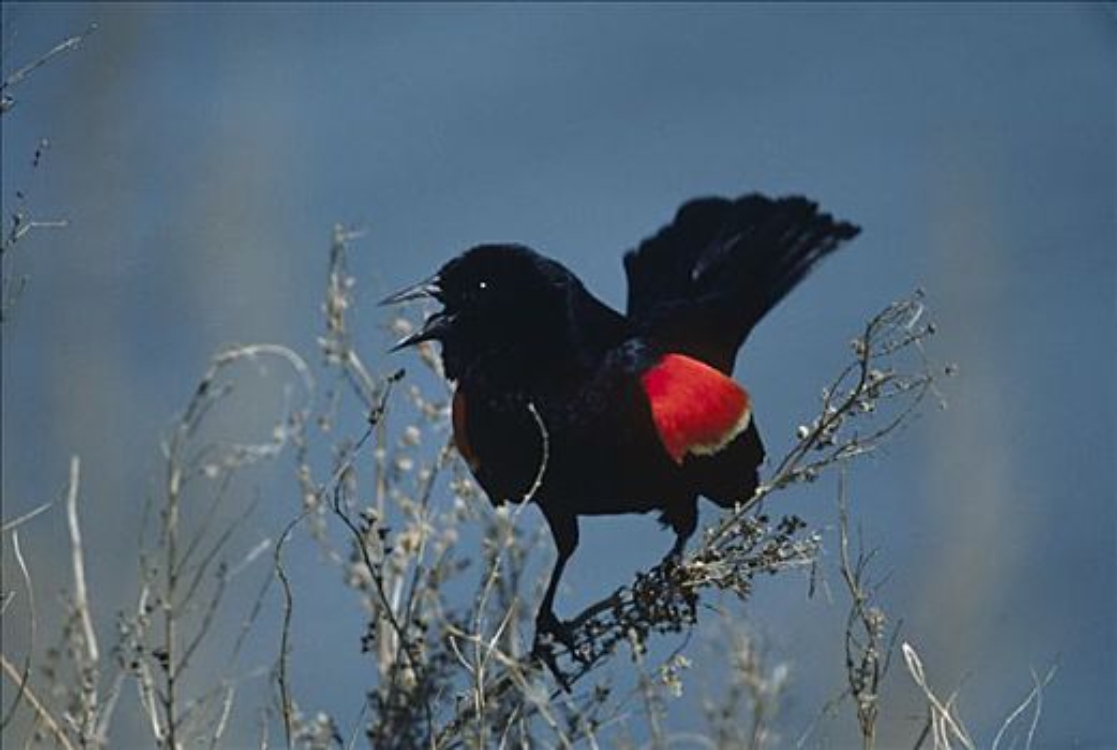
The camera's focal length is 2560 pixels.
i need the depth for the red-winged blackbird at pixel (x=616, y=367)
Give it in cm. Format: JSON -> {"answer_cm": 78.7}
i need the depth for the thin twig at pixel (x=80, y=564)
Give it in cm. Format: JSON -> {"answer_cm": 68.7}
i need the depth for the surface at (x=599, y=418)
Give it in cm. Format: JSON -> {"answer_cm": 77.5}
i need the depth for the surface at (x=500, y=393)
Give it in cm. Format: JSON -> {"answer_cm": 78.1}
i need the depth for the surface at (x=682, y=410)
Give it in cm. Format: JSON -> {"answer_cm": 77.6}
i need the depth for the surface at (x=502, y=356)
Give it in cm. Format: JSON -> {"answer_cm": 78.5}
